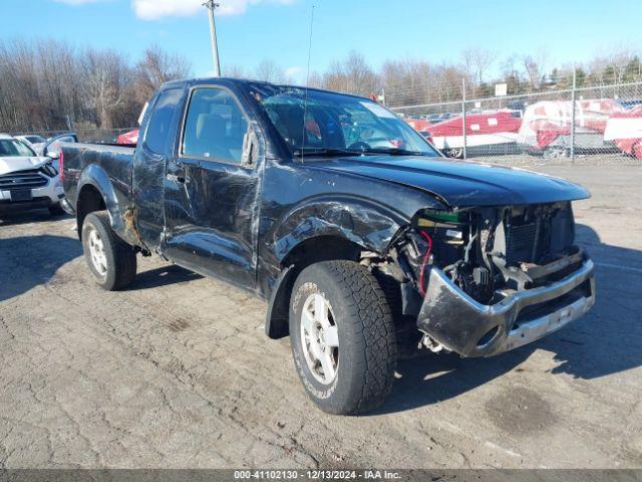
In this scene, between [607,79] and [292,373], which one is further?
[607,79]

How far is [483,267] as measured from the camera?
104 inches

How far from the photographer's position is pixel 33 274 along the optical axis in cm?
609

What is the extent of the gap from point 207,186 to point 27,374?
180 centimetres

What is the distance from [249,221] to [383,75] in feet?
84.4

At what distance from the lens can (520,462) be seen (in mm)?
2572

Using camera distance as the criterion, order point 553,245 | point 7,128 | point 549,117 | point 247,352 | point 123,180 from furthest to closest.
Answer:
point 7,128, point 549,117, point 123,180, point 247,352, point 553,245

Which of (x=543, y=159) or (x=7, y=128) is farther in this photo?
(x=7, y=128)

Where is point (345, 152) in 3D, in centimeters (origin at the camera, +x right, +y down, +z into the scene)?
(17, -61, 353)

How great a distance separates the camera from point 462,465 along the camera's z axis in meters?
2.56

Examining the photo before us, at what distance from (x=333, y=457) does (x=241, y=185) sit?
5.89 feet

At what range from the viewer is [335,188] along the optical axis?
2850 mm

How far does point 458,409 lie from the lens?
3.06m

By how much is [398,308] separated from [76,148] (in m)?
4.33

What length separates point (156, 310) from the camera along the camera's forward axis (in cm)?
474

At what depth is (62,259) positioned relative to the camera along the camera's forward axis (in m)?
6.77

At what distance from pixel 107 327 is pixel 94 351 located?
499 mm

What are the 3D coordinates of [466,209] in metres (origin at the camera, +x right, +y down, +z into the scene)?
(0.73, -0.16, 2.55)

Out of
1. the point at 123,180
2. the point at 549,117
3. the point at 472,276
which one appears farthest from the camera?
the point at 549,117

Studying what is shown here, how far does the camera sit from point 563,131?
53.2ft

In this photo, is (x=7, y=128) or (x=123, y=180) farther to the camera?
(x=7, y=128)

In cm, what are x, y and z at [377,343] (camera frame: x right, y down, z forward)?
(29, 53, 264)

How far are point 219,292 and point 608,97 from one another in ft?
53.8
